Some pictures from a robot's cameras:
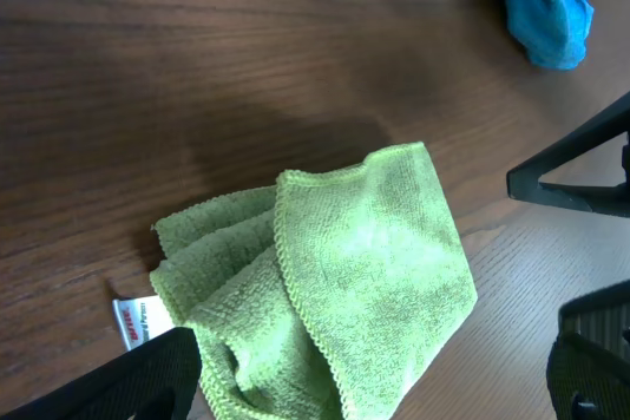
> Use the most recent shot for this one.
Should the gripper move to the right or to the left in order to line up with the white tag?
left
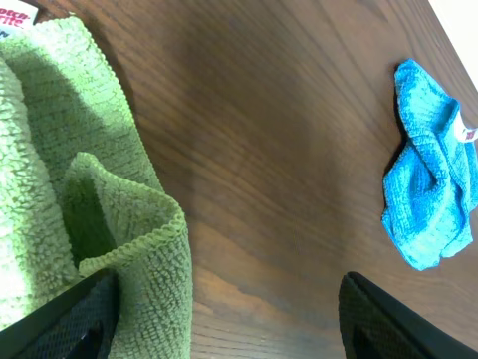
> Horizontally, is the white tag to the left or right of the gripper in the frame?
right
